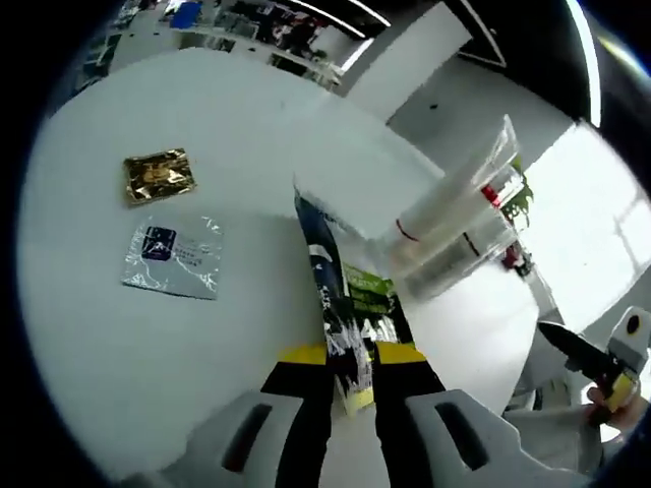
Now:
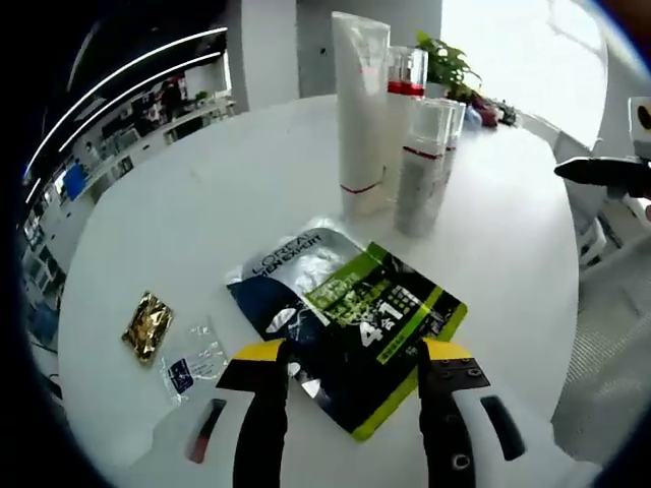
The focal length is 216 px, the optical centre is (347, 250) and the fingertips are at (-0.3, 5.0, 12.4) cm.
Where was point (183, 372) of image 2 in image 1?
[165, 242]
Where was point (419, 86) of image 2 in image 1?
[499, 202]
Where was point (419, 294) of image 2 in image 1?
[400, 336]
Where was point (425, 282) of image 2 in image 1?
[408, 332]
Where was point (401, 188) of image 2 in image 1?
[436, 257]
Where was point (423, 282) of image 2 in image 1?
[407, 331]
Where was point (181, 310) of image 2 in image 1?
[203, 193]
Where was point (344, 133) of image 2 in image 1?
[432, 192]
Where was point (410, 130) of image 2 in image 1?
[475, 224]
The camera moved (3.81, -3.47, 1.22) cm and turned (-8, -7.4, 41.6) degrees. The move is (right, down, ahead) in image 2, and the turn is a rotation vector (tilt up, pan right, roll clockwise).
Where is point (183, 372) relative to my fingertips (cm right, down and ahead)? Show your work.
In image 1: (165, 242)
Lens distortion: too large to triangulate
Depth by eye ≈ 10.3 cm
Right of the camera ≈ -11.9 cm
Down from the camera ≈ 8.8 cm
Offset = (right, down, depth) - fingertips = (-11.9, 8.8, 10.3) - (-0.3, 5.0, 12.4) = (-11.6, 3.8, -2.1) cm
Between the fingers? no
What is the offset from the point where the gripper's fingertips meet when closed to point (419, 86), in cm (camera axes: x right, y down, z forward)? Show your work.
In image 1: (499, 202)
Lens distortion: too large to triangulate
Depth by eye ≈ 14.5 cm
Right of the camera ≈ 6.6 cm
Down from the camera ≈ -14.8 cm
Offset = (right, down, depth) - fingertips = (6.6, -14.8, 14.5) - (-0.3, 5.0, 12.4) = (6.9, -19.8, 2.1) cm
Between the fingers? no
